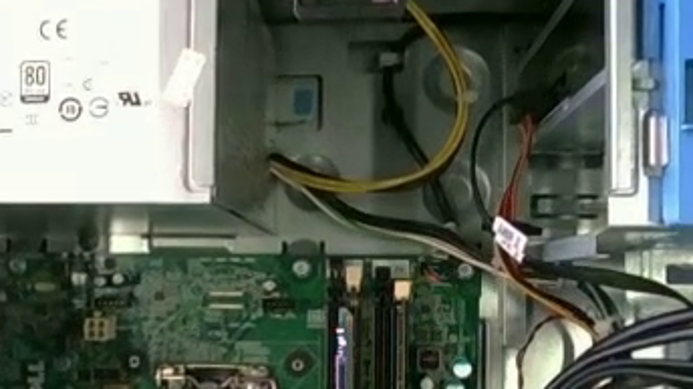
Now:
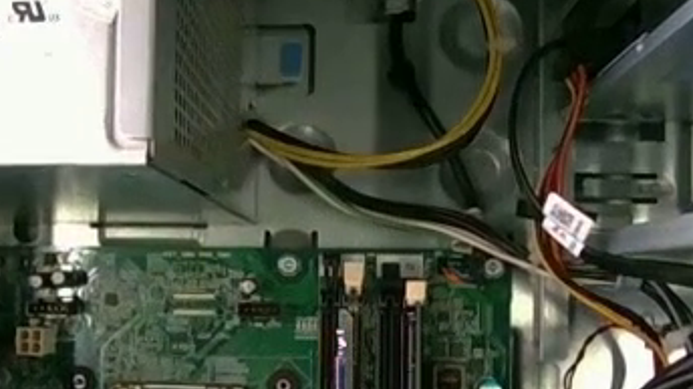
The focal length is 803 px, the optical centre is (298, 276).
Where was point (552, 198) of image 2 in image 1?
[498, 220]
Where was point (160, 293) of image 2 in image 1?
[198, 291]
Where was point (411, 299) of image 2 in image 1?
[399, 295]
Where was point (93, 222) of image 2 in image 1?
[143, 234]
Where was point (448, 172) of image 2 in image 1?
[429, 193]
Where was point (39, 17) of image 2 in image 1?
[136, 102]
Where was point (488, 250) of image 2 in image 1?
[460, 257]
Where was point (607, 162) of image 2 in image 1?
[557, 185]
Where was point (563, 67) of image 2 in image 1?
[515, 115]
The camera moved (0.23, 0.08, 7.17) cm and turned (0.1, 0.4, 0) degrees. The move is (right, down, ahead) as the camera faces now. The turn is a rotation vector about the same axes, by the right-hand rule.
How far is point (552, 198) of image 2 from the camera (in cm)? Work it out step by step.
Same point in image 1: (498, 220)
Lens distortion: small
Corrected for the turn = (498, 220) rotated by (-0.1, -0.4, 0) degrees = (492, 222)
Disparity in x = 492 - 552 = -60 px
Pixels from centre = 492 - 298 = 194 px
Depth = (focal length * move right - pixels from centre * move ahead) / disparity = (803 * 0.23 - 194 * 7.17) / (-60) = (184.69 - 1390.98) / (-60) = -1206.29 / (-60) = 20.1 cm
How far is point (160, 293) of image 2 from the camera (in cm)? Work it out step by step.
Same point in image 1: (198, 291)
Lens distortion: small
Corrected for the turn = (198, 291) rotated by (-0.1, -0.4, 0) degrees = (192, 292)
Disparity in x = 192 - 160 = 32 px
Pixels from centre = 192 - 298 = -106 px
Depth = (focal length * move right - pixels from centre * move ahead) / disparity = (803 * 0.23 - (-106) * 7.17) / 32 = (184.69 - (-760.02)) / 32 = 944.71 / 32 = 29.5 cm
